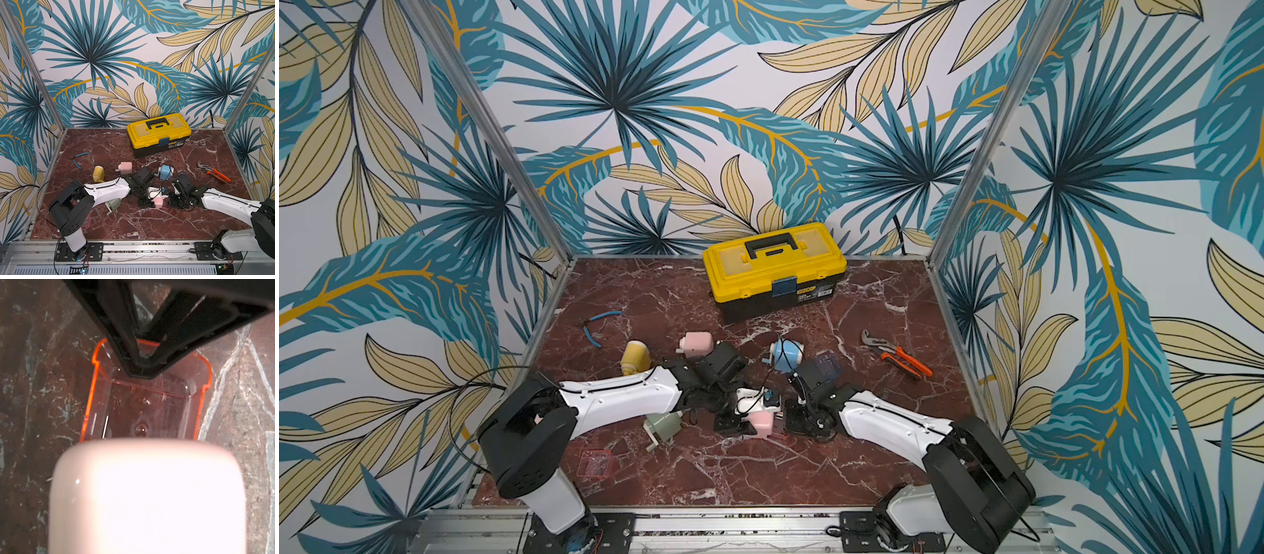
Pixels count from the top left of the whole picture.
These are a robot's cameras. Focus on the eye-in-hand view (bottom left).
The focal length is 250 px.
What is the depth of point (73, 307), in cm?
15.3
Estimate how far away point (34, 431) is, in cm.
14.4
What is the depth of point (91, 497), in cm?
6.2
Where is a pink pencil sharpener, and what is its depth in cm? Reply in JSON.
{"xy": [146, 537], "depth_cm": 6.1}
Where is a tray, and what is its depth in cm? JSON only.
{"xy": [144, 405], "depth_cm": 14.6}
